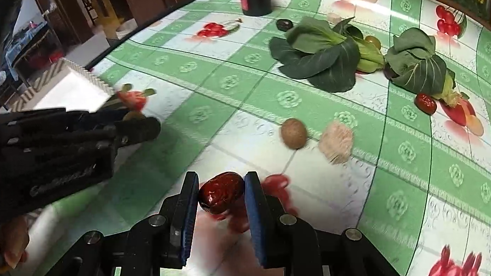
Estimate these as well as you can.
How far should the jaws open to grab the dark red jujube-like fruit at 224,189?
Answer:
Approximately 1.8 cm
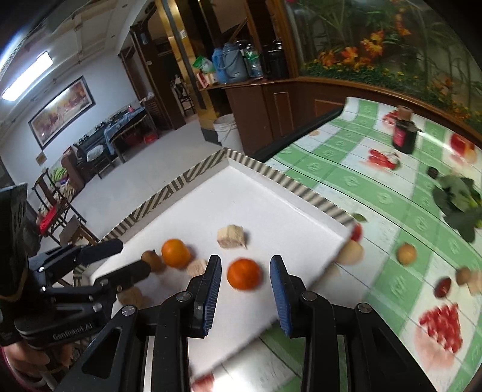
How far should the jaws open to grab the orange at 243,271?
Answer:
Approximately 3.2 cm
